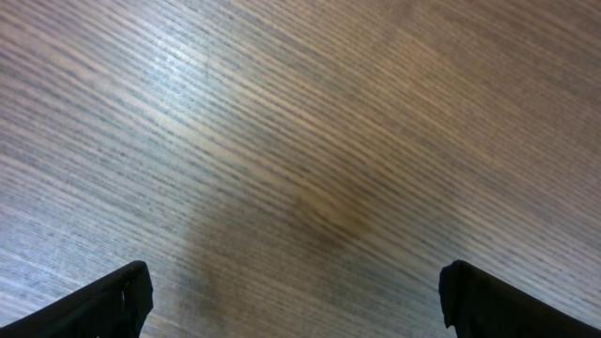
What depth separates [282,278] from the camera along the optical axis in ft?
0.400

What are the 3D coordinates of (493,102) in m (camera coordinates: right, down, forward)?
(0.081, -0.028, 0.128)

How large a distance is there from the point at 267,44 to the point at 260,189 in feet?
0.188

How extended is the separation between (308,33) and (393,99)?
4.4 cm

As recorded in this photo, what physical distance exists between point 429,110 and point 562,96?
0.197ft

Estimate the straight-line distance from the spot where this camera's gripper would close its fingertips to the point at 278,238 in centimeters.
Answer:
2.8

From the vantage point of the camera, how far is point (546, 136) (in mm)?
130

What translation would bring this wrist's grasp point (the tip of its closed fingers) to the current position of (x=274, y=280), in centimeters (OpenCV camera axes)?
(-1.0, 1.0, 2.6)

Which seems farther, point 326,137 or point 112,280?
point 326,137

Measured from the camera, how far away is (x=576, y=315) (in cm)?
13.2

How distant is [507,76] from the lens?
0.128m

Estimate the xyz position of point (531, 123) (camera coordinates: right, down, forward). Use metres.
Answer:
(0.099, -0.020, 0.129)

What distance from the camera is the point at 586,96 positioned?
13.1 centimetres

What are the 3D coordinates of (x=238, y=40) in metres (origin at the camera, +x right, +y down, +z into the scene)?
(-0.025, -0.051, 0.119)

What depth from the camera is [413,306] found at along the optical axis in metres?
0.126

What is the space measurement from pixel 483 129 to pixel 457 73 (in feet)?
0.084

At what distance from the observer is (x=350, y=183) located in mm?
123

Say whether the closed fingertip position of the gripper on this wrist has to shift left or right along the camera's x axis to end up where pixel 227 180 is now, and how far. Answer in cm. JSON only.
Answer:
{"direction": "left", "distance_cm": 2.8}

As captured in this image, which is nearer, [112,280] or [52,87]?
[112,280]

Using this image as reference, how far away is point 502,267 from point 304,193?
9.1 centimetres

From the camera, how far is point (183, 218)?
119 millimetres

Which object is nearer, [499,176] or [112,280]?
[112,280]

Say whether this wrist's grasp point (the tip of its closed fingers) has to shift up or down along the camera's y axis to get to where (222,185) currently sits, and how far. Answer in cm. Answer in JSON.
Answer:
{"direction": "up", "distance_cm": 2.8}

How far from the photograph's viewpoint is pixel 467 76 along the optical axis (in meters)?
0.127
